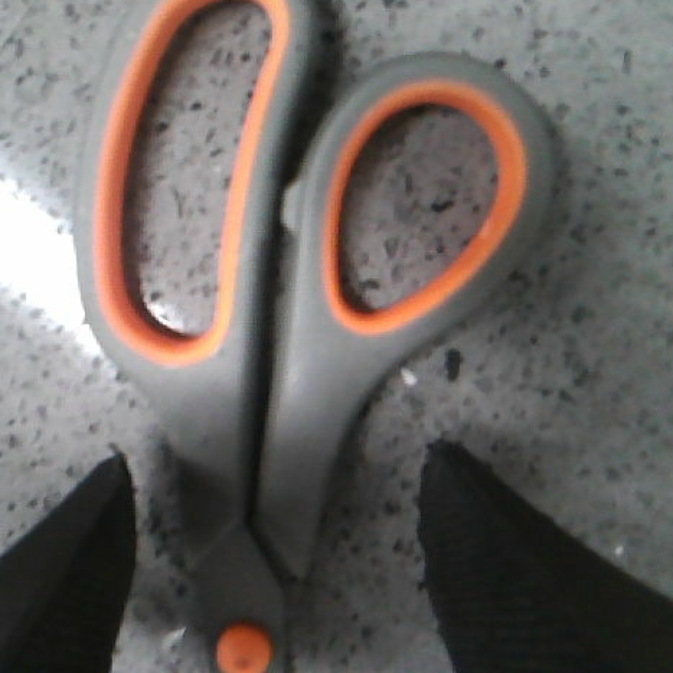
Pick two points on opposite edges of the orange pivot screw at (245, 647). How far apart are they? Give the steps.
Actual size ~ 1.0 cm
Edge pixels: (216, 647), (273, 647)
Apparent size = 273 - 216 = 57 px
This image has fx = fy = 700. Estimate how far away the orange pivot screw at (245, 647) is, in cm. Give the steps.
Depth = focal length * actual size / apparent size = 700 * 1.0 / 57 = 12.3 cm
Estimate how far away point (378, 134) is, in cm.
12.5
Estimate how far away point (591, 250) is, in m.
0.13
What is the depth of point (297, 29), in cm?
11.3
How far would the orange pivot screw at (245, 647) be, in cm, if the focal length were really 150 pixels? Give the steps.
Depth = focal length * actual size / apparent size = 150 * 1.0 / 57 = 2.6 cm
